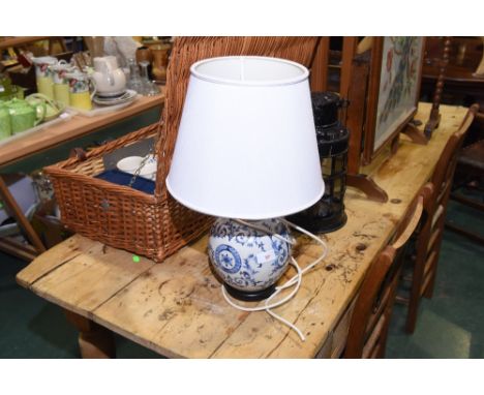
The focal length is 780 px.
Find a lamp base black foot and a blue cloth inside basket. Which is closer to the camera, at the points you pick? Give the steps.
Lamp base black foot: pixel (250, 294), depth ≈ 168.1 cm
Blue cloth inside basket: pixel (127, 179), depth ≈ 187.1 cm
Compare the depths: 168.1 < 187.1
Answer: lamp base black foot
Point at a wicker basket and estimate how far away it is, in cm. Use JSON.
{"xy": [157, 209], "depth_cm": 172.9}
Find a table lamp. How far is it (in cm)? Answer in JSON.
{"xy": [247, 163], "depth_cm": 143.9}
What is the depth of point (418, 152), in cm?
242.3
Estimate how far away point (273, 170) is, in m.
1.450
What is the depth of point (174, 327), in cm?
161.6
